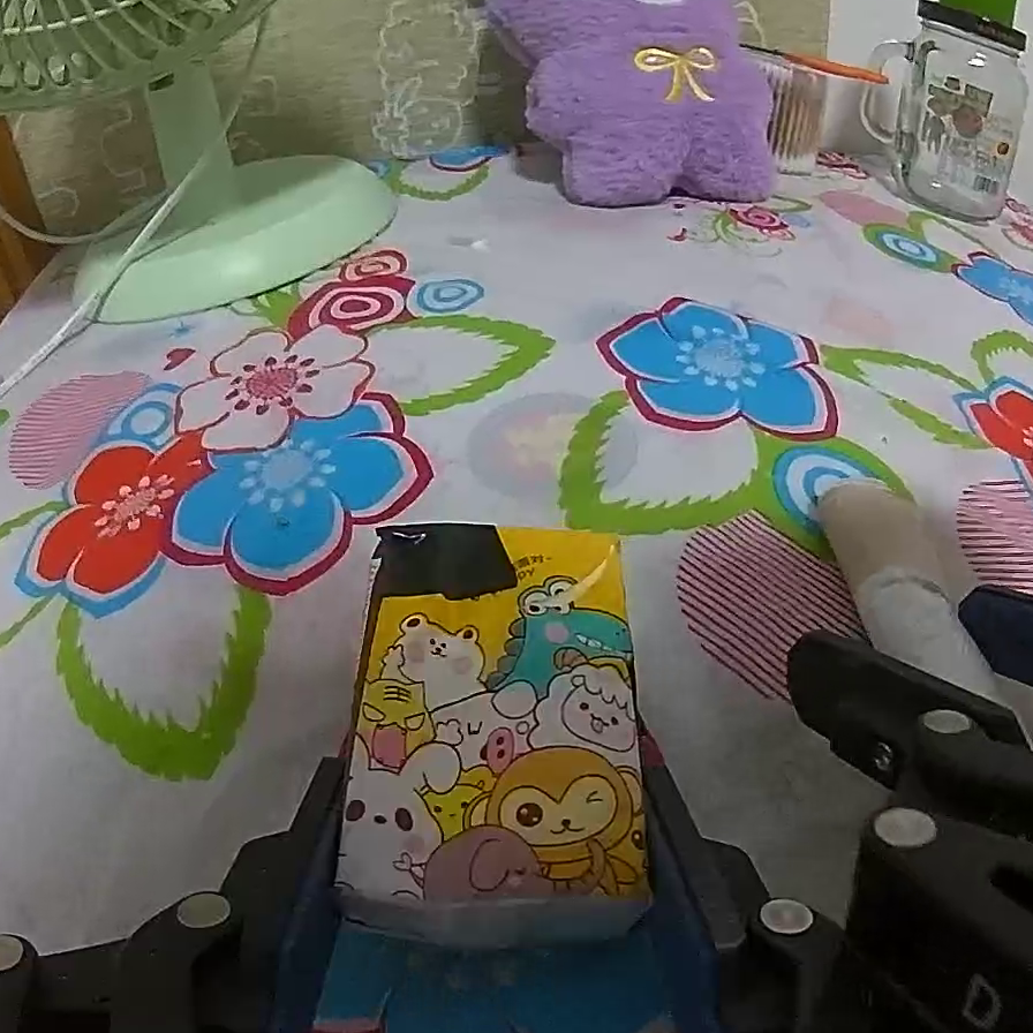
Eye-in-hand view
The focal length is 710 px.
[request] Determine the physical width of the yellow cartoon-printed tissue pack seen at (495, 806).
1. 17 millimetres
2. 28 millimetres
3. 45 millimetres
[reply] 3
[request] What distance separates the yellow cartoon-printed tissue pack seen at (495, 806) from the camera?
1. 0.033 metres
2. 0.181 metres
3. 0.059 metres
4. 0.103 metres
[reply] 4
